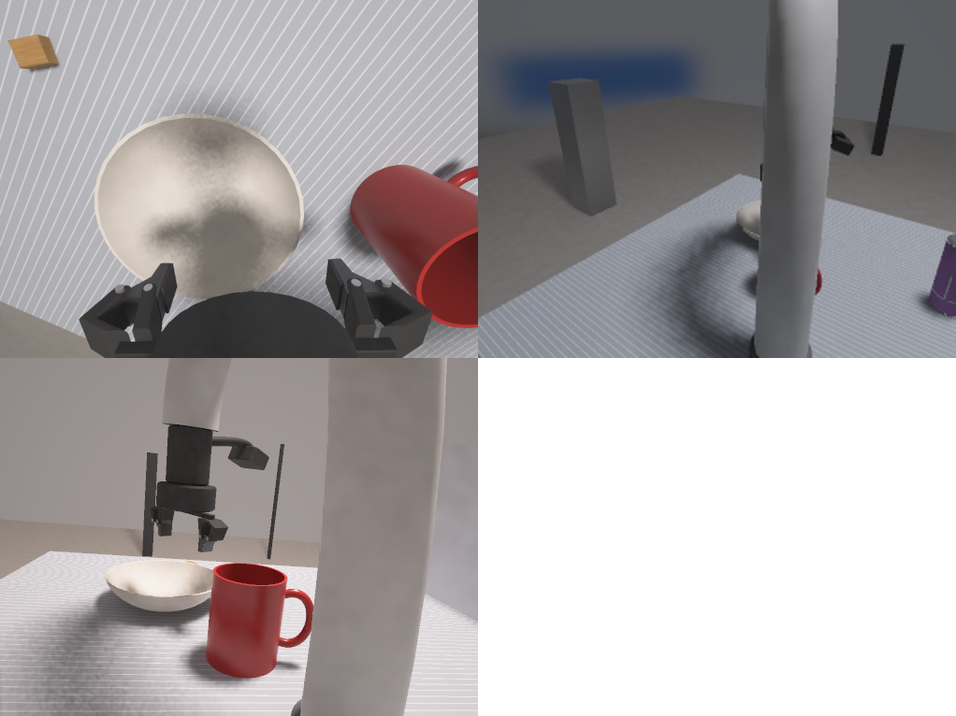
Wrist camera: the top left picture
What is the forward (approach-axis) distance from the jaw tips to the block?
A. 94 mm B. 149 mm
A. 94 mm

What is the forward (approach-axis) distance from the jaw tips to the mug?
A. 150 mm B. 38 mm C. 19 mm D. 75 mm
C. 19 mm

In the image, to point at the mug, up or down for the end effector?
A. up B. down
A. up

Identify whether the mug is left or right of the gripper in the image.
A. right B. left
A. right

